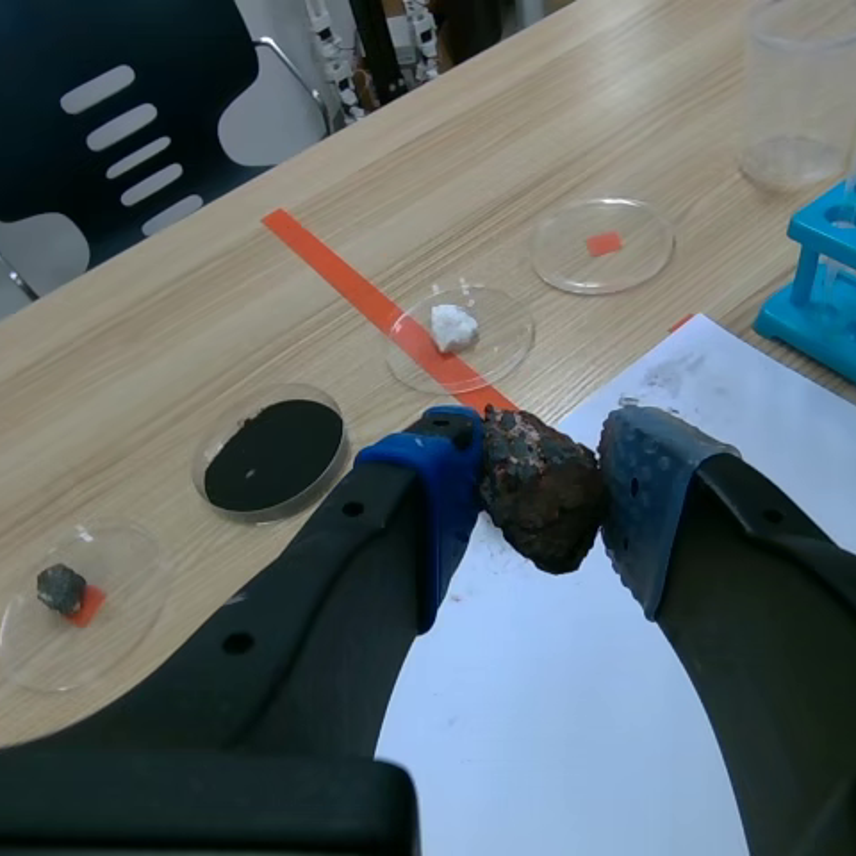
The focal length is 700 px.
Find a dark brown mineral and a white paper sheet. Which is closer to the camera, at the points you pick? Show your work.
Dark brown mineral: pixel (541, 485), depth ≈ 13.8 cm
White paper sheet: pixel (550, 730), depth ≈ 27.7 cm
Comparison: 13.8 < 27.7
Closer: dark brown mineral
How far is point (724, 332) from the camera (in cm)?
38.6
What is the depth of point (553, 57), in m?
0.62
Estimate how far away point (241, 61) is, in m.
1.10
